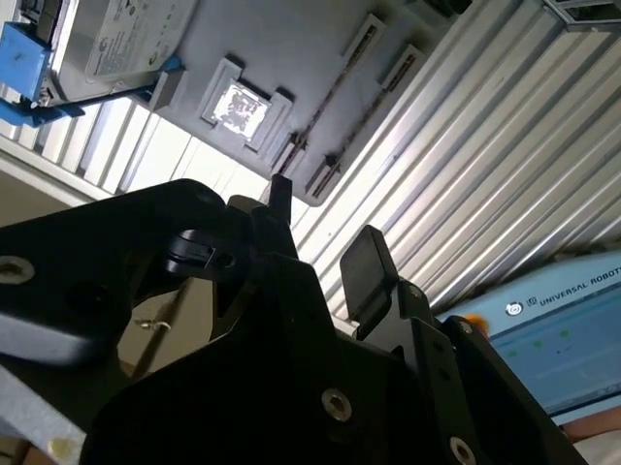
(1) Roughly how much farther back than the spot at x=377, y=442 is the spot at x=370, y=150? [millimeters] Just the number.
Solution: 279
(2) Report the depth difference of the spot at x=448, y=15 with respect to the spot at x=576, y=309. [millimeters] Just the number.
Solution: -141
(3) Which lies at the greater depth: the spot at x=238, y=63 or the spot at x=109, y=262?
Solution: spot at x=238, y=63
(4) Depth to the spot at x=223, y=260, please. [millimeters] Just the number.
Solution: 99
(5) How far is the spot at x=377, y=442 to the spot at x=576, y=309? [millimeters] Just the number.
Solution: 413
